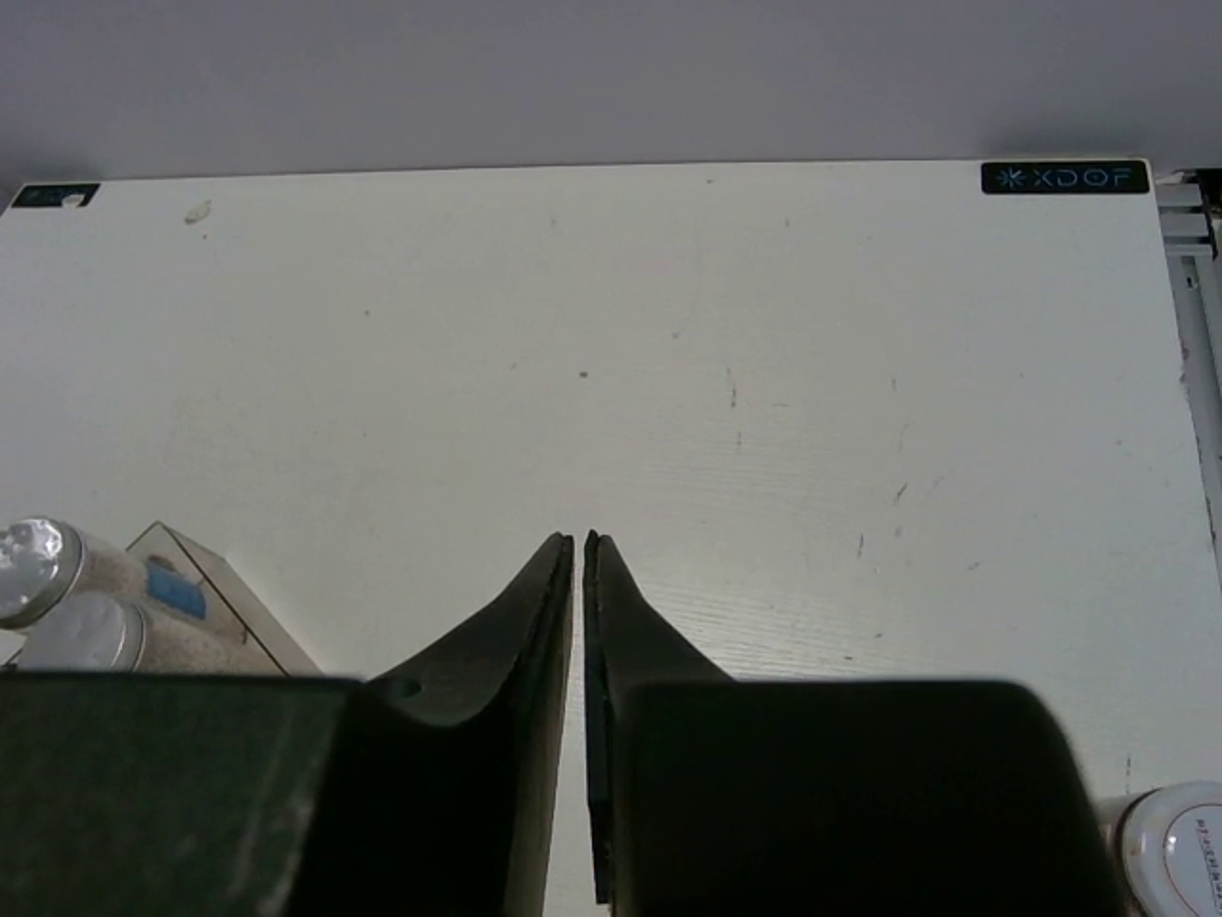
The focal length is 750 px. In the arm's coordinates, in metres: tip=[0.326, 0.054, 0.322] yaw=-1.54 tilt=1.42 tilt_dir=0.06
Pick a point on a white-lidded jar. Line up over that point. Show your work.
White-lidded jar: pixel (1165, 831)
Where the gripper would land: (715, 778)
Offset right in the image ≈ 0.178 m
Offset up in the image ≈ -0.037 m
Image right, in the arm's axes = (cos(yaw), sin(yaw)) = (cos(-1.54), sin(-1.54)) = (0.031, -1.000)
Image up, in the arm's axes = (-sin(yaw), cos(yaw)) = (1.000, 0.031)
Move = offset right × image right + offset up × image up = 0.178 × (0.031, -1.000) + (-0.037) × (1.000, 0.031) = (-0.031, -0.179) m
New position = tip + move = (0.326, 0.054) + (-0.031, -0.179) = (0.295, -0.125) m
Length of the move = √((-0.031)² + (-0.179)²) = 0.182 m
Already lined up (within 0.02 m)? 0.182 ≥ 0.02, so no
